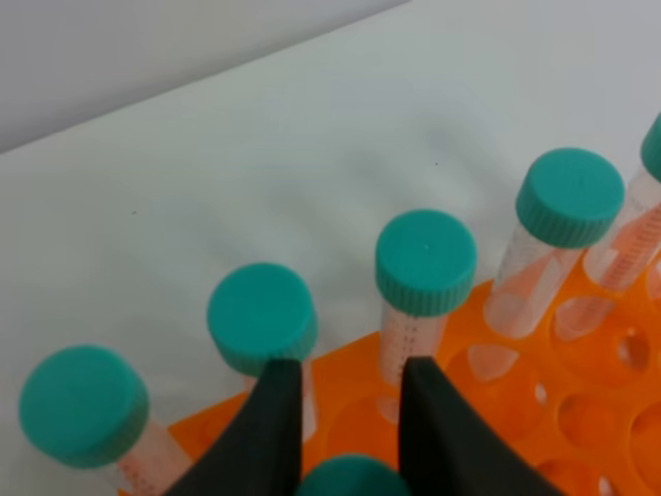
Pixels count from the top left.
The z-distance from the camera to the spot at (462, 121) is 12.2 inches.
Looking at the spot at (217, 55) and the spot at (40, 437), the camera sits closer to the spot at (40, 437).
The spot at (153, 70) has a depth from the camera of 12.7 inches.
